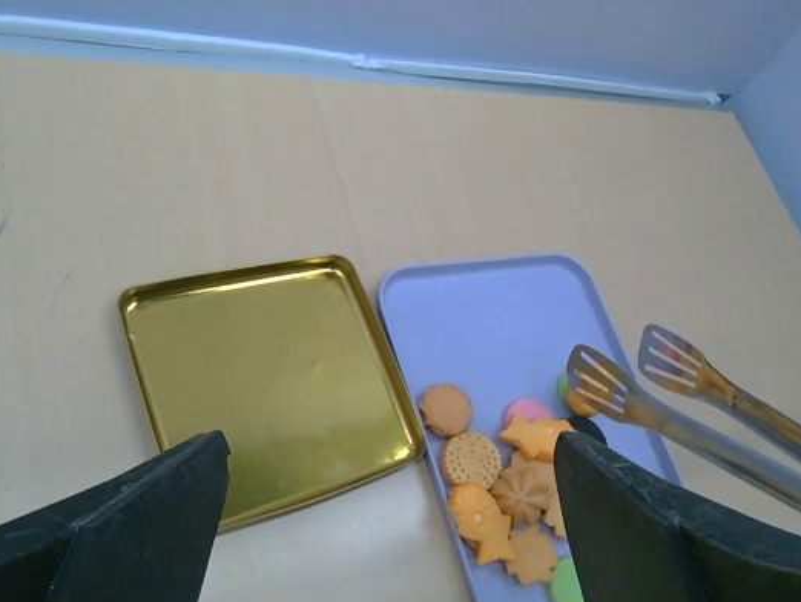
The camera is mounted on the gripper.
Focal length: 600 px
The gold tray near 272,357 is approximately 17.6 cm in width.
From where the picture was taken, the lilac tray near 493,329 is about 51.1 cm away.
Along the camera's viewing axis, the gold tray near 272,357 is 43.0 cm out.
